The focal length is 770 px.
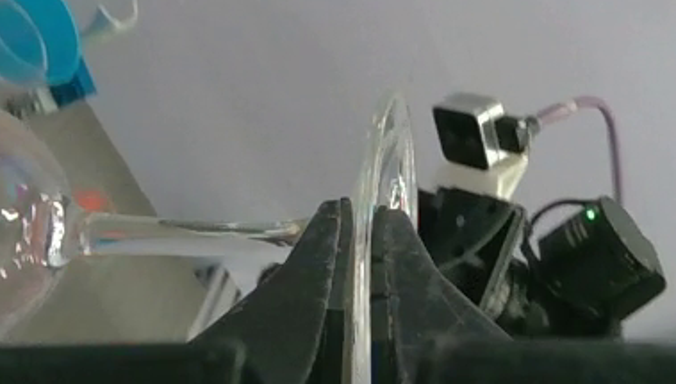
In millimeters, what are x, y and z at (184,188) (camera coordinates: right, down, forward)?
(-174, -6, 891)

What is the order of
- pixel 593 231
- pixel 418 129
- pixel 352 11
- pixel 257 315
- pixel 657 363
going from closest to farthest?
pixel 657 363, pixel 257 315, pixel 593 231, pixel 352 11, pixel 418 129

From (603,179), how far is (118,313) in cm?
51.2

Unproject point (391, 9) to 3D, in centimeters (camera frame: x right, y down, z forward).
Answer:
(5.4, -18.1, 75.2)

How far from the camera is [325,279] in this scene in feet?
0.325

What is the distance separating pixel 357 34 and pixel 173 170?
0.268 m

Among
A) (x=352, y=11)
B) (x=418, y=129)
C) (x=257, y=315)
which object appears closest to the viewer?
(x=257, y=315)

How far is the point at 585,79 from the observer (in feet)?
2.504

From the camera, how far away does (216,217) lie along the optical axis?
0.906 m

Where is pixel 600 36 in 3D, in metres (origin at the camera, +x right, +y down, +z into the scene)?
(0.259, -0.153, 0.738)

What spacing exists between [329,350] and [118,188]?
0.770 meters

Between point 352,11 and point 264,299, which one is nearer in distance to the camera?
point 264,299

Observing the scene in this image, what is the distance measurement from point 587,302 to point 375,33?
38.1 cm

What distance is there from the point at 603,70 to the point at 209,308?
0.505 meters

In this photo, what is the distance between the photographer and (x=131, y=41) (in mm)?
805

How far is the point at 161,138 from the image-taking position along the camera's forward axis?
859 millimetres

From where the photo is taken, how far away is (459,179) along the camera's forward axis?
479 mm

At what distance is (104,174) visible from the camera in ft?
2.627

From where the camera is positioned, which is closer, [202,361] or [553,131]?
[202,361]

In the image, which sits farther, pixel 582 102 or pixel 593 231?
pixel 582 102

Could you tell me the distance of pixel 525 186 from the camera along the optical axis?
2.729 feet

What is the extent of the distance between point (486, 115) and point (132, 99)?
19.35 inches

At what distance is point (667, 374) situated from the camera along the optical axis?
1.30 inches
